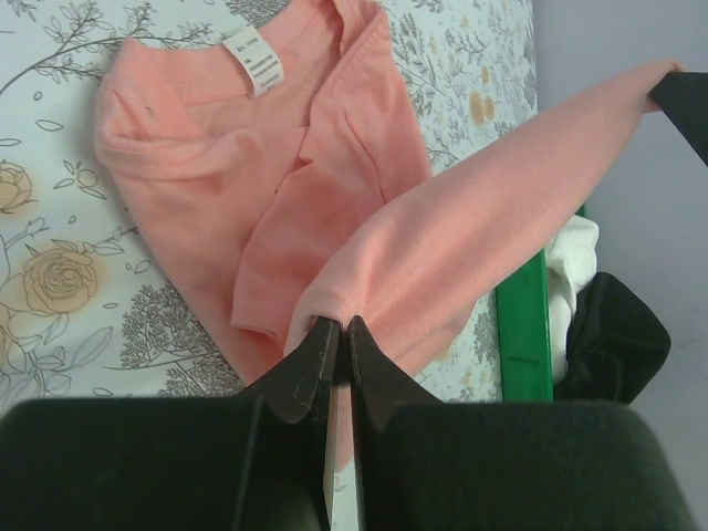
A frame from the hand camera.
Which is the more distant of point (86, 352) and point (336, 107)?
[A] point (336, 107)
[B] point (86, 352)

A

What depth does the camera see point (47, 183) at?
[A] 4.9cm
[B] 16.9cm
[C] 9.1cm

B

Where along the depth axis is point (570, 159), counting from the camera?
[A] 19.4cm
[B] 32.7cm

A

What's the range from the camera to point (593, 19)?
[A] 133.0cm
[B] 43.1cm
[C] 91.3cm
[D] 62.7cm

D

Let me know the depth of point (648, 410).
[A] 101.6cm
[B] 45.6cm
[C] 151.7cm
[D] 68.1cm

D

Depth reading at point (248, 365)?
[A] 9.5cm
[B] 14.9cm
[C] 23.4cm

C

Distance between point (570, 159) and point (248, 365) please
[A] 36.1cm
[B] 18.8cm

B

